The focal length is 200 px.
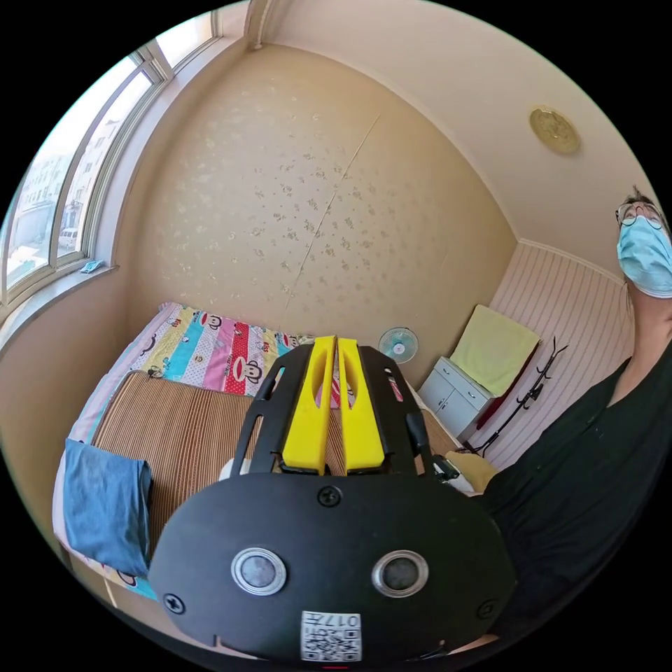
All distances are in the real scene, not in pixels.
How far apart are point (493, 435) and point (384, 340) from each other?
6.975ft

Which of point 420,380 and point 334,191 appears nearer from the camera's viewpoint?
point 334,191

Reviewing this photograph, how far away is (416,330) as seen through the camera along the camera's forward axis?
2501 mm

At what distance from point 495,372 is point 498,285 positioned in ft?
5.449

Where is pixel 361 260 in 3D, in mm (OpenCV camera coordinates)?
(219, -802, 1836)

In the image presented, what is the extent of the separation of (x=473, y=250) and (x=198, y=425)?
11.154 feet

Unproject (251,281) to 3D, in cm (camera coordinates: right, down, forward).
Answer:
(-76.9, -53.1, 158.2)

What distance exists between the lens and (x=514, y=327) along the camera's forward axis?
2095 millimetres

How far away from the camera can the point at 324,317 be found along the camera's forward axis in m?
1.995

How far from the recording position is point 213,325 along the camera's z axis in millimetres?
1461

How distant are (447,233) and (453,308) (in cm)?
107.8

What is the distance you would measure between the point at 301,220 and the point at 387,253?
928 mm

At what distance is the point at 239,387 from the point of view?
3.499 ft

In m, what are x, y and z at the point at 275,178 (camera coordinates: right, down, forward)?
(-0.517, -1.323, 1.219)

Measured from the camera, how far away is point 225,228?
129.0 cm

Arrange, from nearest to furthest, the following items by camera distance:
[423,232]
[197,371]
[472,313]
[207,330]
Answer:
[197,371] < [207,330] < [423,232] < [472,313]

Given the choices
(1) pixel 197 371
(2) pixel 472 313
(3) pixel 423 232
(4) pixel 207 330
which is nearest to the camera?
(1) pixel 197 371

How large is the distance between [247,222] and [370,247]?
115.5cm

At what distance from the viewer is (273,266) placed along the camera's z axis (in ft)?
5.194

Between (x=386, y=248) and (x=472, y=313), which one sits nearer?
(x=386, y=248)

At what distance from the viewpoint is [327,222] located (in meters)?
1.543

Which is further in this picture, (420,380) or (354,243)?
(420,380)

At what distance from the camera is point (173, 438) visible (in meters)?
0.600
